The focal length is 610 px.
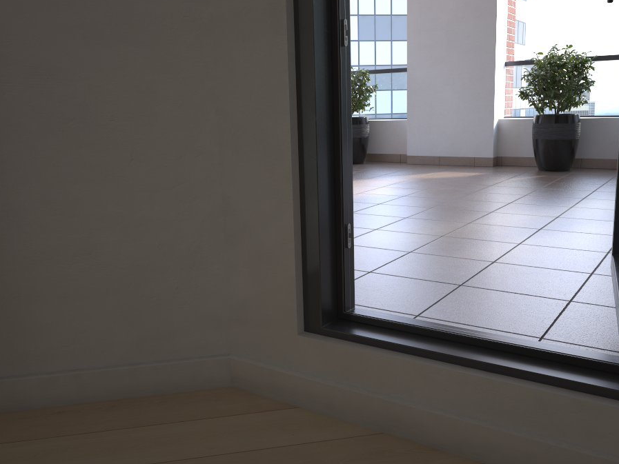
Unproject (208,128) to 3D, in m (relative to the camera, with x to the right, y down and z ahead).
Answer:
(-0.27, -0.28, 1.65)

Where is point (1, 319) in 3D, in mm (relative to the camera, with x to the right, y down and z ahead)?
(-824, 234, 1649)

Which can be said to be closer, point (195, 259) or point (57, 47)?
point (57, 47)

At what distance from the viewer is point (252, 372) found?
5.68 ft

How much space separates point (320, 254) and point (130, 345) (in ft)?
1.99

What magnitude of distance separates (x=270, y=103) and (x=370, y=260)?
137 cm

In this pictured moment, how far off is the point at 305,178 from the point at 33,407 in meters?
0.98

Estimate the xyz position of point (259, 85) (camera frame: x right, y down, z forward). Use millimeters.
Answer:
(-128, -374, 1552)

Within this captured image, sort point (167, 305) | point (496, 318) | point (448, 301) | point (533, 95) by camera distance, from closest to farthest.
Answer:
point (167, 305) → point (496, 318) → point (448, 301) → point (533, 95)

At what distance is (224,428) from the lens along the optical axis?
156cm

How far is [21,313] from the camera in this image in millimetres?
1656

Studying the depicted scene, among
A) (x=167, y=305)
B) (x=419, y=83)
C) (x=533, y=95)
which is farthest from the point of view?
(x=419, y=83)

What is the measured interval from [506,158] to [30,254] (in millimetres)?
5734

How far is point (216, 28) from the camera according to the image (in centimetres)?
160

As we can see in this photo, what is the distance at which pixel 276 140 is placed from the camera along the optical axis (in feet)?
5.10

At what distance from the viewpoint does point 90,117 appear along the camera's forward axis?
5.22 ft

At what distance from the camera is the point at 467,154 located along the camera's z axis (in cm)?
661

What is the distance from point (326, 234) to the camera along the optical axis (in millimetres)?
1598

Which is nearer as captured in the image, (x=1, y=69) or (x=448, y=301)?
(x=1, y=69)

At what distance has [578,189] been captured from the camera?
4.74 metres

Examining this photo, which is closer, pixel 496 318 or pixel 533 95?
pixel 496 318

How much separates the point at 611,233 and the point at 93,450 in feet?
9.00

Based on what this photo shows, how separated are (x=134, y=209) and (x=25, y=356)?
1.64ft
